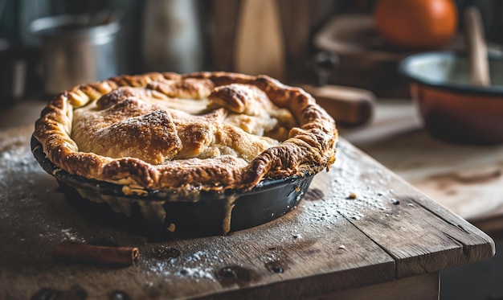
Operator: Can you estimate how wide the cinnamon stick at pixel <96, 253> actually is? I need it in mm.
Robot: 12 millimeters
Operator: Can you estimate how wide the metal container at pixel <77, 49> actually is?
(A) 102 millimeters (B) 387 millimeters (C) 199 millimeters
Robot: A
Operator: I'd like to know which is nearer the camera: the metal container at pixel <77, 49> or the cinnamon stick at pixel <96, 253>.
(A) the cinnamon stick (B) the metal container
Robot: A
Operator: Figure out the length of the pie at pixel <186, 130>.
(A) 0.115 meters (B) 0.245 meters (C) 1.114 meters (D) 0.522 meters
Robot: B
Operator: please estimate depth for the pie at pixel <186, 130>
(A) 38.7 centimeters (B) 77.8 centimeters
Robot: B
